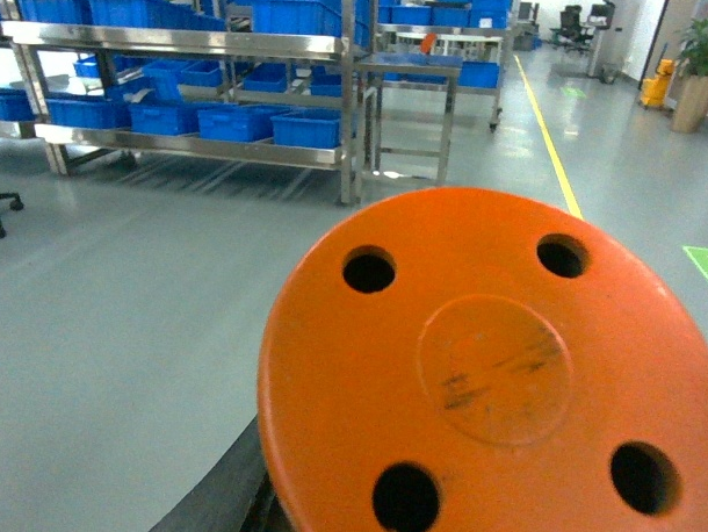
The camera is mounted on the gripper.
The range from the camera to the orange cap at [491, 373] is 71 millimeters.
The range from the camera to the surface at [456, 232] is 86 millimeters.
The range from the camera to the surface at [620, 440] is 66 millimeters.
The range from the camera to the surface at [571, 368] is 72 millimeters.
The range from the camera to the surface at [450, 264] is 83 millimeters.
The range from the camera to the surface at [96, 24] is 2430 millimeters.
